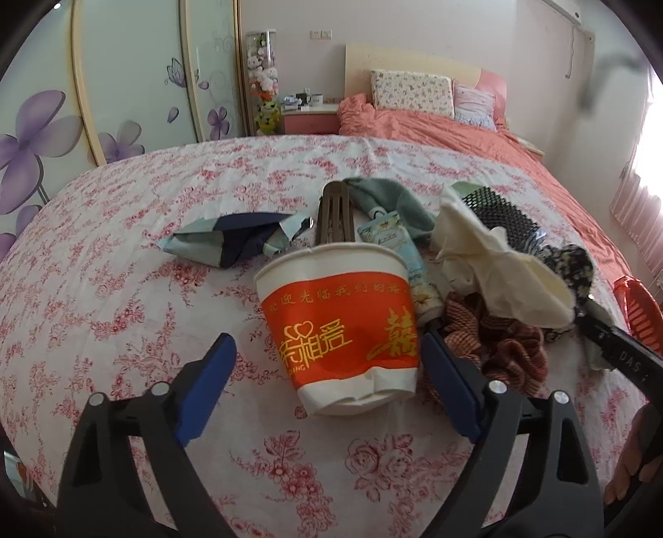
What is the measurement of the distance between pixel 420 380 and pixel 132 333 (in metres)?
0.198

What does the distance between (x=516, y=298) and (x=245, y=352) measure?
0.514 ft

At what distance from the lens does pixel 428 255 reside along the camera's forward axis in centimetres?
20.0

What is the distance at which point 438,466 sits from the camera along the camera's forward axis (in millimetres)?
96

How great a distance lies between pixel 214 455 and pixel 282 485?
3.9 cm

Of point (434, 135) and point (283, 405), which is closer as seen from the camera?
point (283, 405)

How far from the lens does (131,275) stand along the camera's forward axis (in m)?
0.179

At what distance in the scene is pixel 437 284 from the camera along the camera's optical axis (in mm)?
154

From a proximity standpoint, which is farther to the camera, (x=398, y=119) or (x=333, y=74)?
(x=333, y=74)

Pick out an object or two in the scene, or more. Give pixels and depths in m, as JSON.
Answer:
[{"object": "flowered tablecloth", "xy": [124, 290], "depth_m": 0.167}, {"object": "crushed paper cup", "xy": [338, 327], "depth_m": 0.119}]

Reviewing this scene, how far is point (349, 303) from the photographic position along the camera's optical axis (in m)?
0.125

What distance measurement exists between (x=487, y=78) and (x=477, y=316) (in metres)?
2.510

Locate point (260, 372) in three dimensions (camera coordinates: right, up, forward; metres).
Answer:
(-0.040, -0.058, 0.134)

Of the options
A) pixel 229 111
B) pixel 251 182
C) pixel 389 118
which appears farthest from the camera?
pixel 229 111

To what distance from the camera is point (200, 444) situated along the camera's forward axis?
10.0 cm

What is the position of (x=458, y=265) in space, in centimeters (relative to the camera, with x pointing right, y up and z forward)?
(7.8, 0.3, 14.1)

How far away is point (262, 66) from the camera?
1.441 m

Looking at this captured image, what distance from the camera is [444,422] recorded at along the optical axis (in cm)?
11.3
